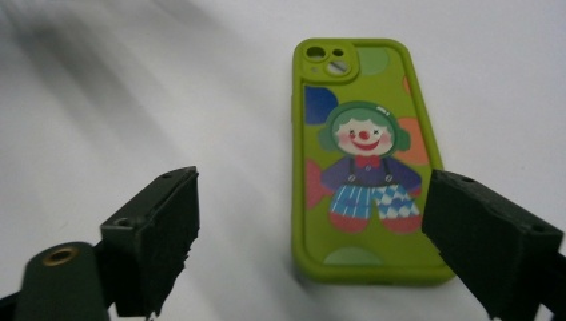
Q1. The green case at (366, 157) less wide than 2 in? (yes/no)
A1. no

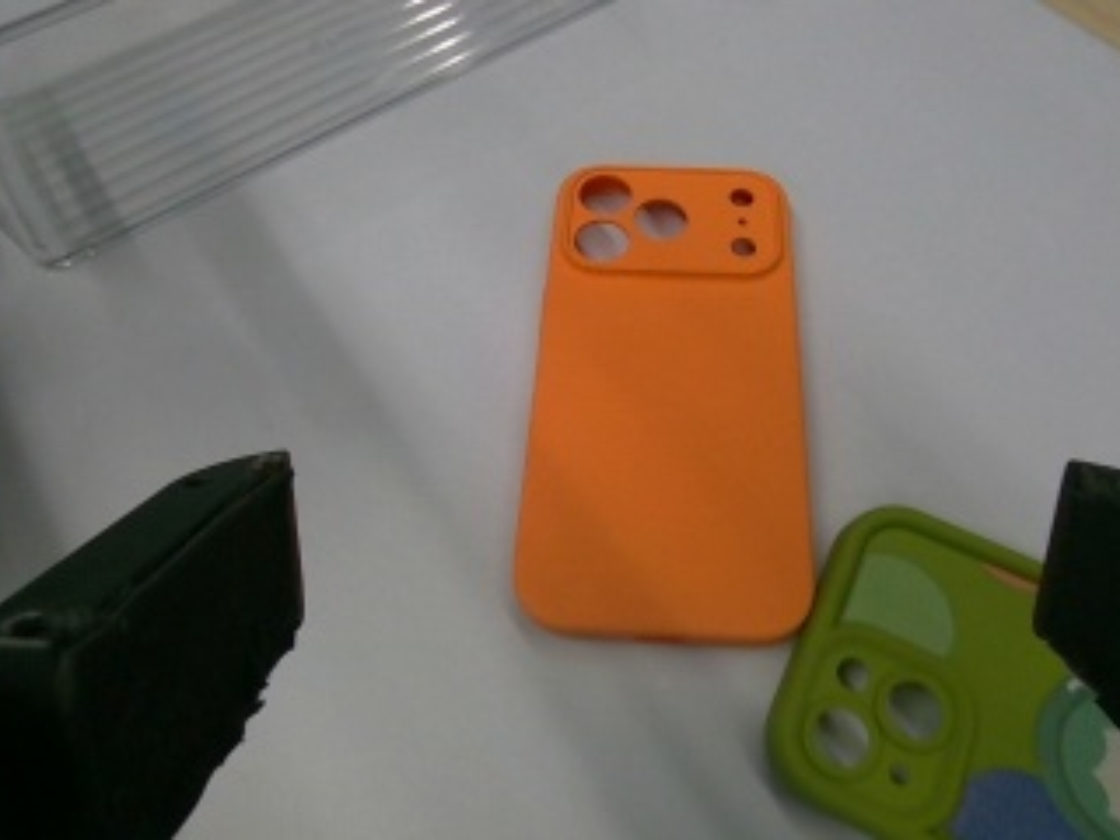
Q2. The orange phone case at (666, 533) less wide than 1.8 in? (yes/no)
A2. no

